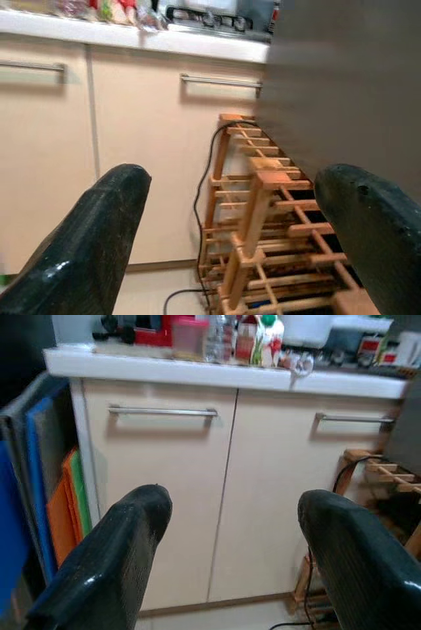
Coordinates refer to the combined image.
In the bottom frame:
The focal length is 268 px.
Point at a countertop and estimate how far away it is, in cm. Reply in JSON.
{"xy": [164, 370], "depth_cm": 46.9}
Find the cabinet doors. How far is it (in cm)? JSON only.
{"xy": [168, 456], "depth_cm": 56.0}
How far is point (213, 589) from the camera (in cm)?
80.8
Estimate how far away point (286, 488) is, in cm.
66.6
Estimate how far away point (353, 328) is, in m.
0.821
